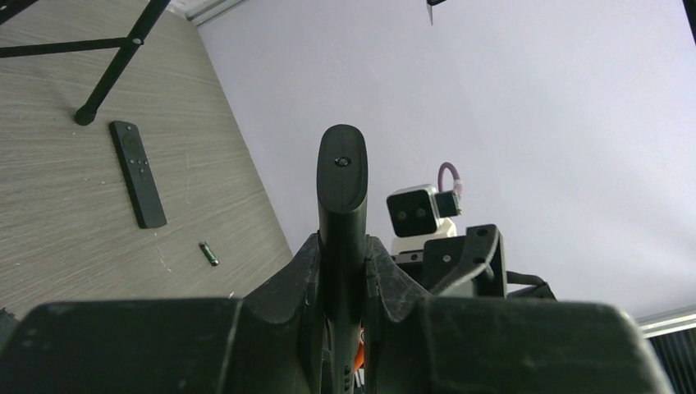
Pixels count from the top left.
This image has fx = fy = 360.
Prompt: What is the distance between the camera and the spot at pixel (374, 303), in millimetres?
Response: 79 millimetres

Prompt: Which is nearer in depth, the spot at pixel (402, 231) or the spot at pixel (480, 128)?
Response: the spot at pixel (402, 231)

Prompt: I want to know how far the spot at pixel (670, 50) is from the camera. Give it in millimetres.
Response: 687 millimetres

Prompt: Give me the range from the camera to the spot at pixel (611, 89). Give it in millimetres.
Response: 714 millimetres

